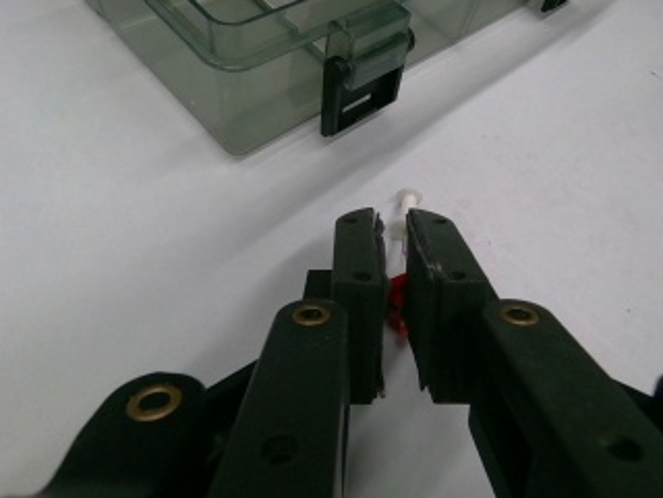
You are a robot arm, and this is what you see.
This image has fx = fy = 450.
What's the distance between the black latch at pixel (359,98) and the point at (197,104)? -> 4.3 centimeters.
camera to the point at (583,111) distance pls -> 15.3 centimeters.
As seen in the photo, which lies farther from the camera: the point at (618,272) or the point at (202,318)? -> The point at (618,272).
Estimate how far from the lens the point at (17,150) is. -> 11.6 centimeters.
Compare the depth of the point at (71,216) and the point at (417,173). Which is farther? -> The point at (417,173).
